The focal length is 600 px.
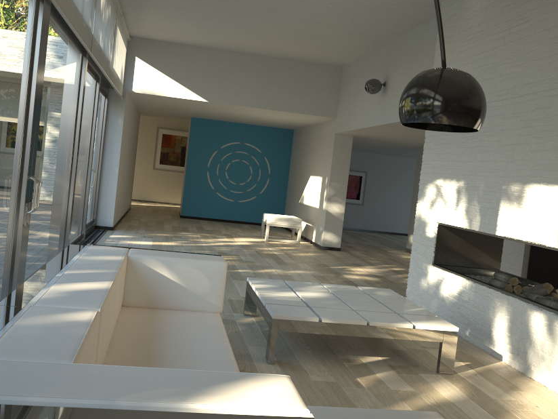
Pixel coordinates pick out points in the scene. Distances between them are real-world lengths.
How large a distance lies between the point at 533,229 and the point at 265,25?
185 inches

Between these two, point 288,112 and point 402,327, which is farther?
point 288,112

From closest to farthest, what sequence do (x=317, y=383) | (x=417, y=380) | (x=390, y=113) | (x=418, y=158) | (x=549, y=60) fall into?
(x=317, y=383) → (x=417, y=380) → (x=549, y=60) → (x=390, y=113) → (x=418, y=158)

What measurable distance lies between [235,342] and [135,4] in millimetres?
4945

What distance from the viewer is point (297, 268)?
767 centimetres

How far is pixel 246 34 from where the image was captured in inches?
328

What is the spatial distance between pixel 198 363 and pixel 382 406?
4.12ft

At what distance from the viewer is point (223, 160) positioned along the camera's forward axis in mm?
13110

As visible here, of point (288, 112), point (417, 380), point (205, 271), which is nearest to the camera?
point (205, 271)

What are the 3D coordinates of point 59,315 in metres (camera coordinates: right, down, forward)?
(-0.67, 0.32, 1.83)

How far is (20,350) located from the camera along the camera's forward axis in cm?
148

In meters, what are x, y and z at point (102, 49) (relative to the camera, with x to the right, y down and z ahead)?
(-1.89, -1.71, 6.35)

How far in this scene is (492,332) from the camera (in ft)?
14.9

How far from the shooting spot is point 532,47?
4369 mm

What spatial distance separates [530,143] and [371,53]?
15.0ft

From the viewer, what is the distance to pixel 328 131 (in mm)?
10393

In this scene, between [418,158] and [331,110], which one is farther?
[418,158]

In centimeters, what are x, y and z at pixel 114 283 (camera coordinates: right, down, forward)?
(-67, 30, 243)

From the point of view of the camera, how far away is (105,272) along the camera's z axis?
258 cm

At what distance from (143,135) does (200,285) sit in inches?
546

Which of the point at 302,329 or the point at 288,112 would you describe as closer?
the point at 302,329

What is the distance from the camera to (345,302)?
4303 millimetres

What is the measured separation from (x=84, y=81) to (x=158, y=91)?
3.98 m
